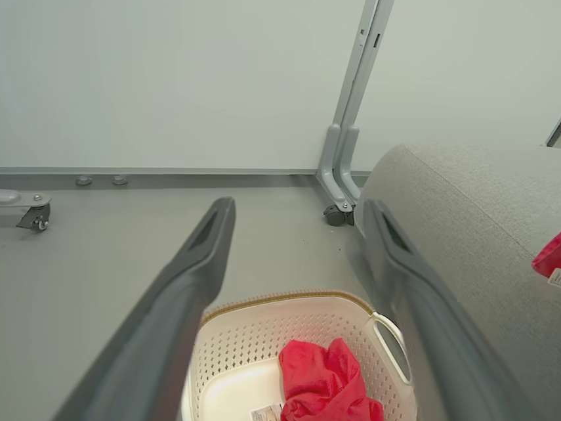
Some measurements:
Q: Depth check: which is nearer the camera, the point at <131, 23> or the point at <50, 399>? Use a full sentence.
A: Between the point at <131, 23> and the point at <50, 399>, the one more in the foreground is the point at <50, 399>.
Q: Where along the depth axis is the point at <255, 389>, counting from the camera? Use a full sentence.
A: The distance from the camera to the point at <255, 389> is 53.7 cm.
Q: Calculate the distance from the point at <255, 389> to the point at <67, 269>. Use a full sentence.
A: The real-world distance between the point at <255, 389> and the point at <67, 269> is approximately 44.4 cm.
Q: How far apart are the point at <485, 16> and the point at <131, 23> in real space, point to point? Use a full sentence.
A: The vector from the point at <485, 16> to the point at <131, 23> has a length of 93.3 cm.
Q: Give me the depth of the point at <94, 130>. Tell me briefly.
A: The depth of the point at <94, 130> is 76.0 cm.
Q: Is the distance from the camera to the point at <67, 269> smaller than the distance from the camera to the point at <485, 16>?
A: yes
